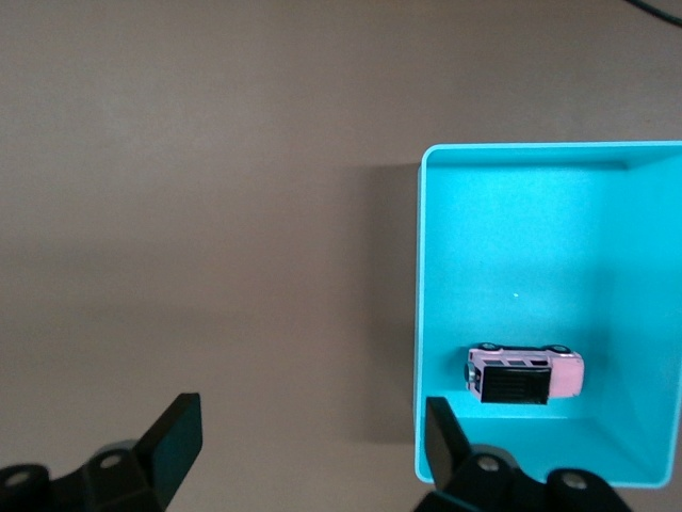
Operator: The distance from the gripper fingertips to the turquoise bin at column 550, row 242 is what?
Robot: About 380mm.
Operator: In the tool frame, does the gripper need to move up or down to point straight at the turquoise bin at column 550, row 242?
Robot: Up.
